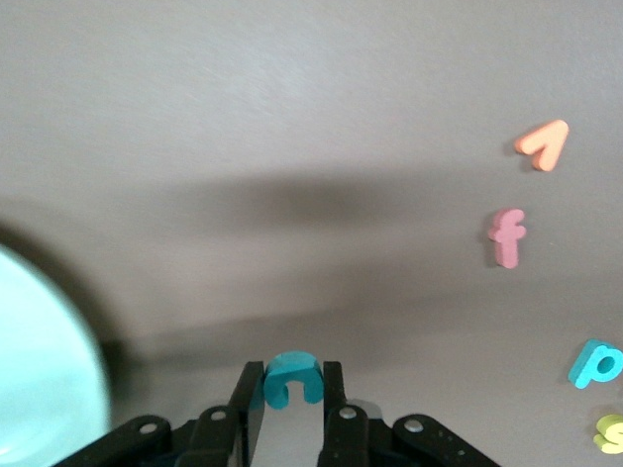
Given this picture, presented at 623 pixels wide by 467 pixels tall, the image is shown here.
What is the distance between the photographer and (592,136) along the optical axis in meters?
0.201

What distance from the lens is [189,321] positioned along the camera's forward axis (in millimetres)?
214

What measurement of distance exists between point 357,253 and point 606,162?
0.473 ft

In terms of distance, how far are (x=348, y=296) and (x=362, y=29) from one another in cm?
13.7

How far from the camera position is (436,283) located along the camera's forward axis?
0.712 feet

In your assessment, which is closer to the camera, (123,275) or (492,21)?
(492,21)

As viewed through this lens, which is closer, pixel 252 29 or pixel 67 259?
pixel 252 29

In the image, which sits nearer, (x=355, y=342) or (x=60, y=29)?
(x=60, y=29)

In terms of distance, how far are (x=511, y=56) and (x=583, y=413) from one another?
0.746 ft

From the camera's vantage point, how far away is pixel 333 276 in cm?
21.3

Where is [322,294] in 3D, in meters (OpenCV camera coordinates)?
(0.006, 0.034, 0.215)

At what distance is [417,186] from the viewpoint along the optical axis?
0.203 meters

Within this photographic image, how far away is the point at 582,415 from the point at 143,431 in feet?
0.894

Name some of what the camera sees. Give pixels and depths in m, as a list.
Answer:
- green plate (36,373): 0.209 m

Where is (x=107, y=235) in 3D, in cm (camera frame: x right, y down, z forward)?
(-10.6, 0.1, 20.0)

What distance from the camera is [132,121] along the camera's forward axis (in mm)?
188

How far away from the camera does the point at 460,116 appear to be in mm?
195

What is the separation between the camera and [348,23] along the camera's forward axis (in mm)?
182
